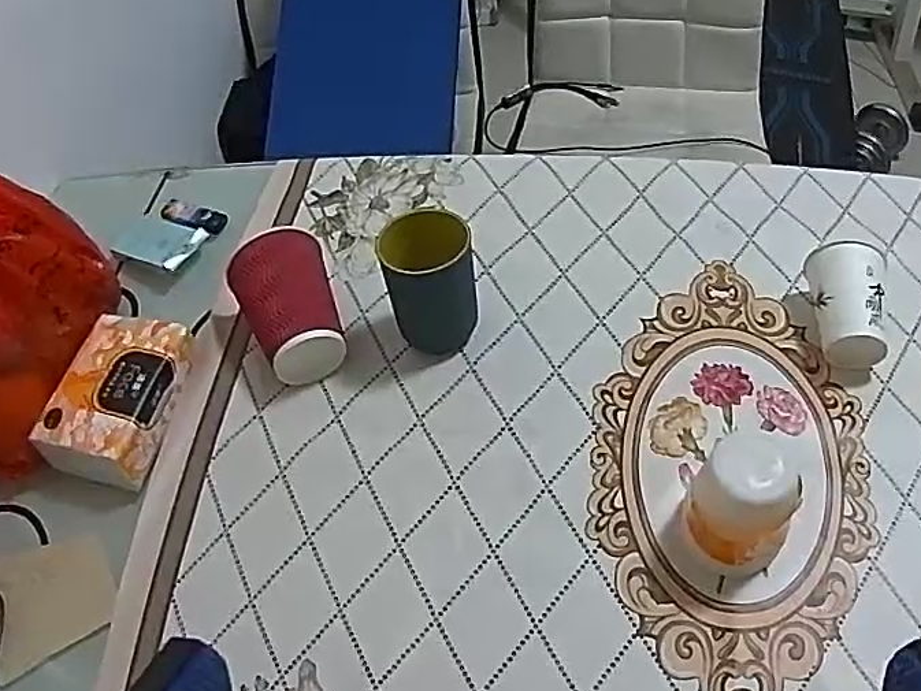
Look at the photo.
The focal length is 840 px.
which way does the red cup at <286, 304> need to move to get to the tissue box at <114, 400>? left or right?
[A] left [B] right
A
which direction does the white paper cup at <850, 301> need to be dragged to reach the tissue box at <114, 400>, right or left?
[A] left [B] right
A
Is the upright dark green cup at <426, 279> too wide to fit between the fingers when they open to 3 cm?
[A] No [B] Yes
B
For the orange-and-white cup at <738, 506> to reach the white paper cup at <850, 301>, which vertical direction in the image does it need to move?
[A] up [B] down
A
